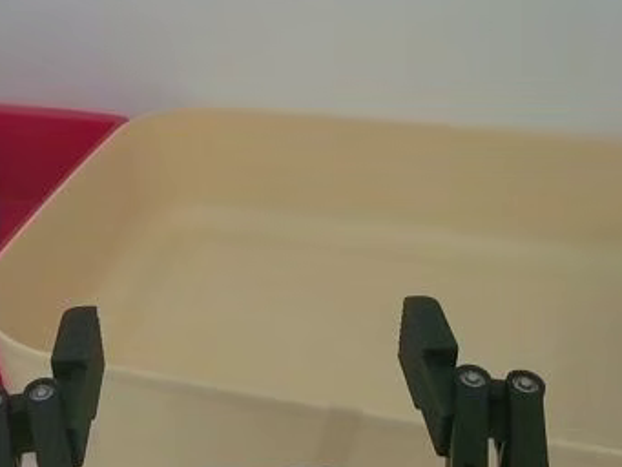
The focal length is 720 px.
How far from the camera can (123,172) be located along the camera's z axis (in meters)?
0.42

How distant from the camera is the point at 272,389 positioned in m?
0.36

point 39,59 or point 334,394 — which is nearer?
point 334,394

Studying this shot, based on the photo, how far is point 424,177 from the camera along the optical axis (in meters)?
0.43

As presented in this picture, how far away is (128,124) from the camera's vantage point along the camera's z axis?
0.42 meters

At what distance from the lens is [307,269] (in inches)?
17.37

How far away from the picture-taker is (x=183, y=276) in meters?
0.43

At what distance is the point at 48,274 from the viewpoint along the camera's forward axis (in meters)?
0.33

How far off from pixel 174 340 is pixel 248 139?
0.14 meters

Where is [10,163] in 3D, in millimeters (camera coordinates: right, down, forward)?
(-205, -47, 468)

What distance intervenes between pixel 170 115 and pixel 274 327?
0.15 m

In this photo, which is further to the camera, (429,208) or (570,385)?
(429,208)

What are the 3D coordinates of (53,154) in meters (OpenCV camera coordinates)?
(-0.172, -0.053, 0.461)

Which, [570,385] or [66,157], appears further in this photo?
[66,157]

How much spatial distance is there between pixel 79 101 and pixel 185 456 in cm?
30.3

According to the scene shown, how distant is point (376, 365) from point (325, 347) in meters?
0.03

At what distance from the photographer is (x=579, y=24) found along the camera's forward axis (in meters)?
0.40

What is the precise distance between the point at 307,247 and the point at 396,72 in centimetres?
12.1

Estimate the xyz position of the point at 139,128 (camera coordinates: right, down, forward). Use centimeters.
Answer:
(-10.6, -6.5, 43.4)

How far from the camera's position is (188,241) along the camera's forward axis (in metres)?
0.46

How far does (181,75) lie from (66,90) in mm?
84
